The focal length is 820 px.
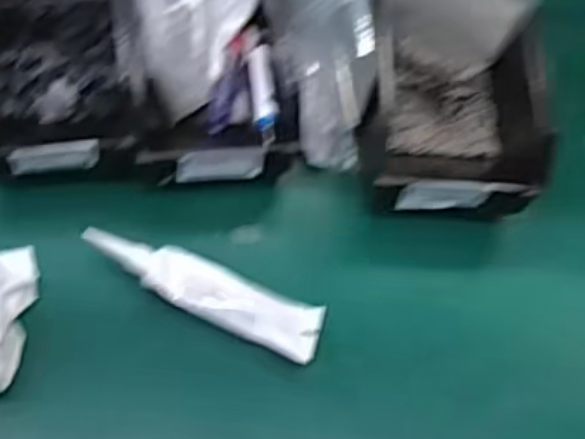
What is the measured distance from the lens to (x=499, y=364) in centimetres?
53.5

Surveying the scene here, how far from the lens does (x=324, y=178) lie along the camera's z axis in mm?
581

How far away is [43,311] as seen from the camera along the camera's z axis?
1.638 feet

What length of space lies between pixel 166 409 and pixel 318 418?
3.53 inches

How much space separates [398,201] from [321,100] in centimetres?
8.2

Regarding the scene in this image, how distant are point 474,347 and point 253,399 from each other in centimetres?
14.6

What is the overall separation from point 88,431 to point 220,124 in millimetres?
215

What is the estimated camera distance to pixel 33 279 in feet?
1.638

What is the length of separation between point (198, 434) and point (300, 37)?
0.868ft

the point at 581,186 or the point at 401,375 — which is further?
the point at 581,186

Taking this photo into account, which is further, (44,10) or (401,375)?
(44,10)

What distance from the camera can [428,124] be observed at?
0.588 metres

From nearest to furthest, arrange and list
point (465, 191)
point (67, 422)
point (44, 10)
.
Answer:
point (67, 422) → point (465, 191) → point (44, 10)

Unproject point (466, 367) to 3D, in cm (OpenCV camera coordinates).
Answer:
(10.5, 9.1, 53.0)

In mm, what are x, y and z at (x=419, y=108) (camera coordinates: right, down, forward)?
(89, -79, 606)

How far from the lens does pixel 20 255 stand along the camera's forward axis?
0.510 meters

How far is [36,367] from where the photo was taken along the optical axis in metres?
0.488

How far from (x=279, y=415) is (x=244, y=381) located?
0.092 ft

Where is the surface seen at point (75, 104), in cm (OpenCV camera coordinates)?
(-15.0, -8.0, 55.6)

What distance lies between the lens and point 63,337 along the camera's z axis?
49.7cm

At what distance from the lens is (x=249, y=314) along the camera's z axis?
505 mm

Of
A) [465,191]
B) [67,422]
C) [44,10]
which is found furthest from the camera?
[44,10]
